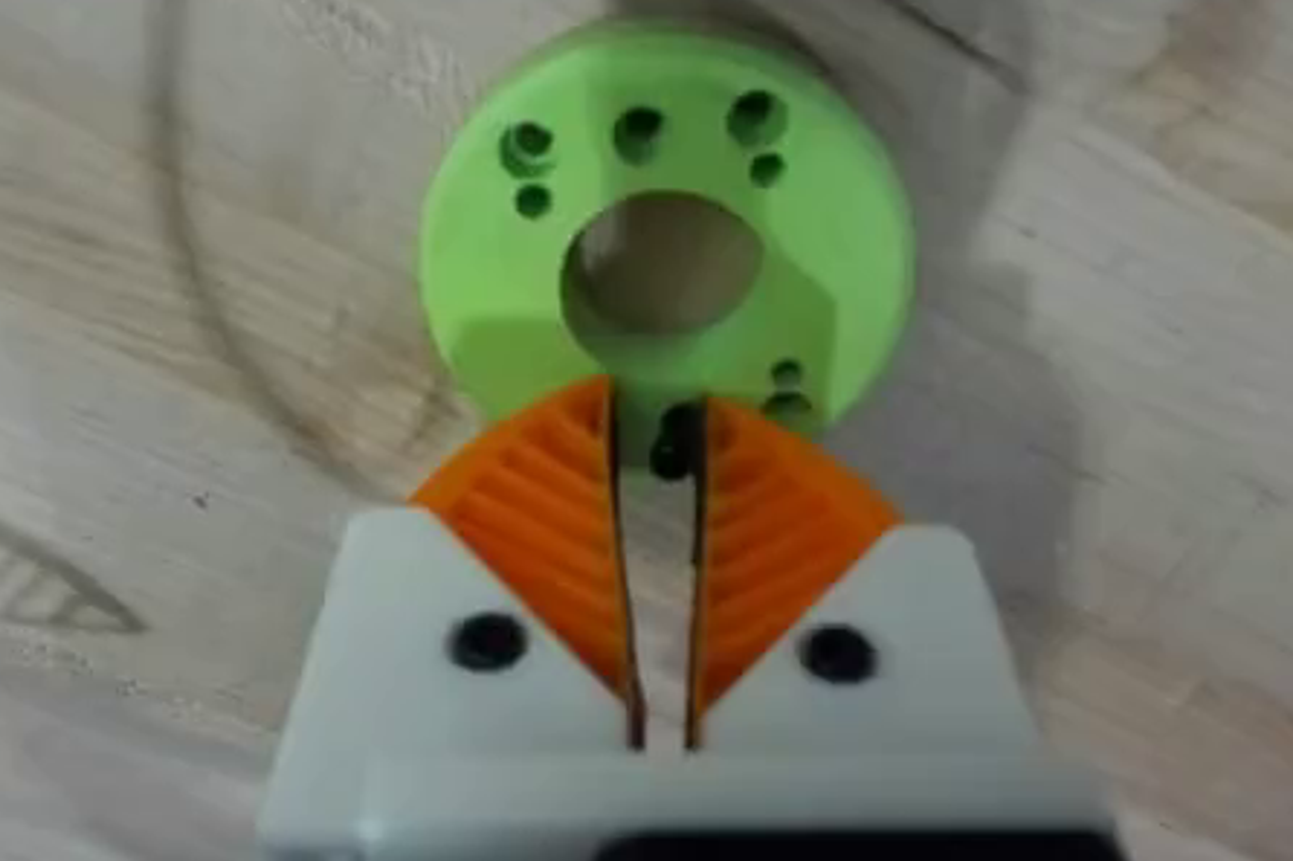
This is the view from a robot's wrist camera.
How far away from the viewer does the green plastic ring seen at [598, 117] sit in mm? 173
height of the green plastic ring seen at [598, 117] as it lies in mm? 22
